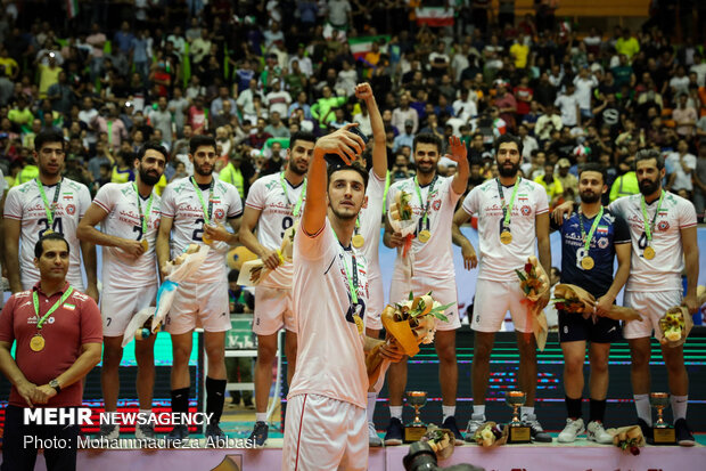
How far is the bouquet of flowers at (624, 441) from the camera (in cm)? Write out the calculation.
Endpoints: (612, 441), (645, 441)
Real size ≈ 29.2 cm
Apparent size = 645 − 612 = 33 px
Focal length ≈ 830 px
Distance from the camera = focal length × real size ÷ apparent size = 830 × 29.2 ÷ 33 = 734.4 cm
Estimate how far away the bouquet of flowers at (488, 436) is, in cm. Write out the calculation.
Endpoints: (473, 436), (507, 435)
Real size ≈ 30.3 cm
Apparent size = √((507 − 473)² + (436 − 435)²) = 34 px
Distance from the camera = focal length × real size ÷ apparent size = 830 × 30.3 ÷ 34 = 739.7 cm
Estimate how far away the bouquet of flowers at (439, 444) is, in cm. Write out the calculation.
Endpoints: (423, 436), (452, 453)
Real size ≈ 29.2 cm
Apparent size = √((452 − 423)² + (453 − 436)²) = 34 px
Distance from the camera = focal length × real size ÷ apparent size = 830 × 29.2 ÷ 34 = 712.8 cm
